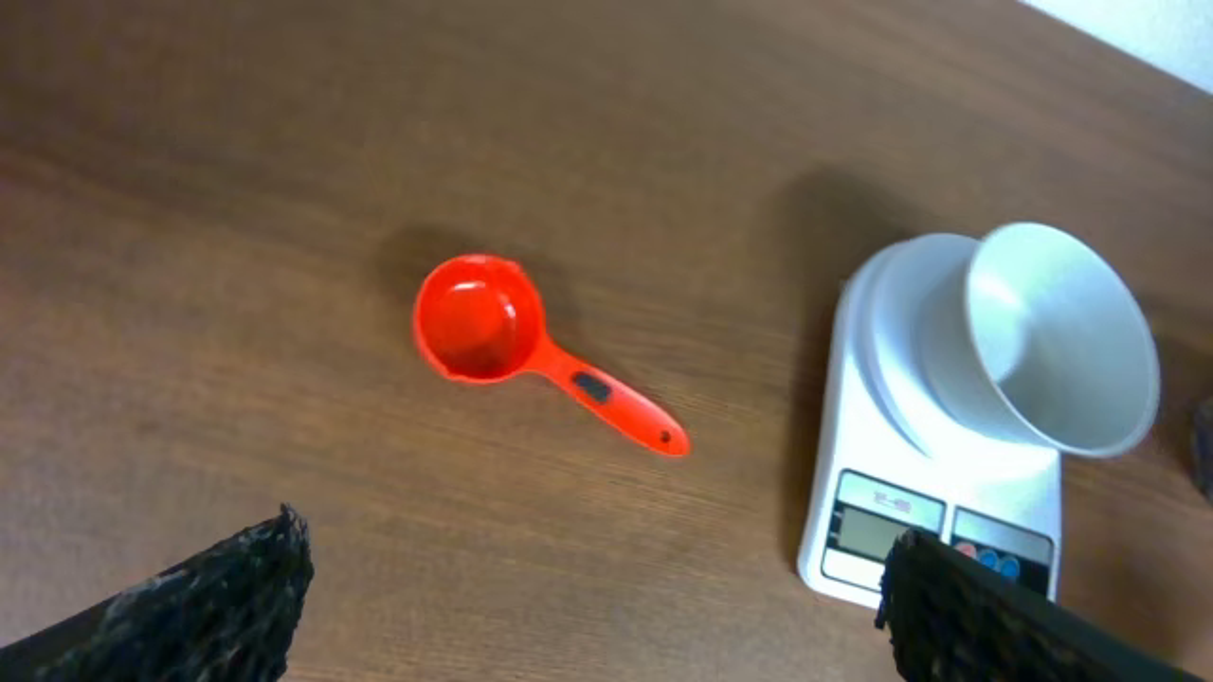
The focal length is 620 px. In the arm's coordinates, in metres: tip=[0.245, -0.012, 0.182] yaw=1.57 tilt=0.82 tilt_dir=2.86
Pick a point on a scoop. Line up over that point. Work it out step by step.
Scoop: pixel (486, 341)
Going straight down, the gripper lands at: (481, 550)
Offset right in the picture ~ -0.005 m
Offset up in the picture ~ 0.096 m
Picture right, in the arm's axes = (cos(yaw), sin(yaw)) = (cos(1.57), sin(1.57)) = (0.001, 1.000)
Picture up, in the arm's axes = (-sin(yaw), cos(yaw)) = (-1.000, 0.001)
Move = offset right * picture right + offset up * picture up = -0.005 * (0.001, 1.000) + 0.096 * (-1.000, 0.001) = (-0.096, -0.005) m
Goal = tip + move = (0.245, -0.012) + (-0.096, -0.005) = (0.149, -0.017) m
Length of the move = sqrt((-0.096)**2 + (-0.005)**2) = 0.096 m
Lined up before the move (within 0.02 m)? 0.096 >= 0.02, so no
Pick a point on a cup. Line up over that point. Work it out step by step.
Cup: pixel (1037, 357)
Going straight down, the gripper lands at: (481, 550)
Offset right in the picture ~ 0.301 m
Offset up in the picture ~ 0.105 m
Picture right, in the arm's axes = (cos(yaw), sin(yaw)) = (cos(1.57), sin(1.57)) = (0.001, 1.000)
Picture up, in the arm's axes = (-sin(yaw), cos(yaw)) = (-1.000, 0.001)
Move = offset right * picture right + offset up * picture up = 0.301 * (0.001, 1.000) + 0.105 * (-1.000, 0.001) = (-0.105, 0.301) m
Goal = tip + move = (0.245, -0.012) + (-0.105, 0.301) = (0.140, 0.289) m
Length of the move = sqrt((-0.105)**2 + 0.301**2) = 0.319 m
Lined up before the move (within 0.02 m)? 0.319 >= 0.02, so no
